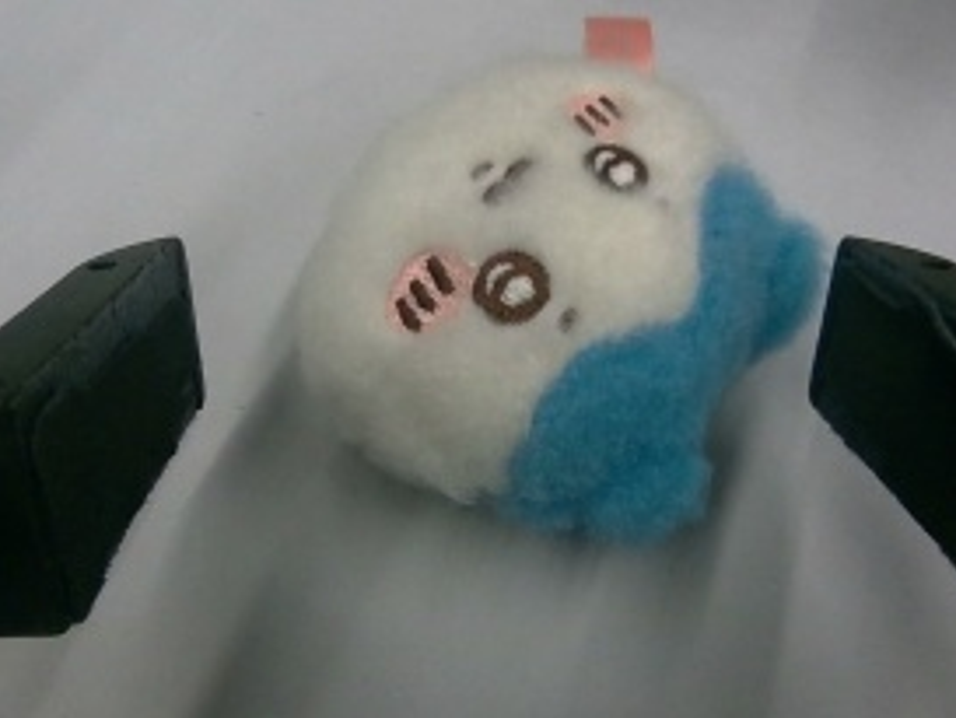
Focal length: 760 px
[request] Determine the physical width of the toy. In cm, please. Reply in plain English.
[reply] It measures about 5.0 cm.
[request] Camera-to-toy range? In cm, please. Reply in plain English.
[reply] Somewhere near 8.1 cm.
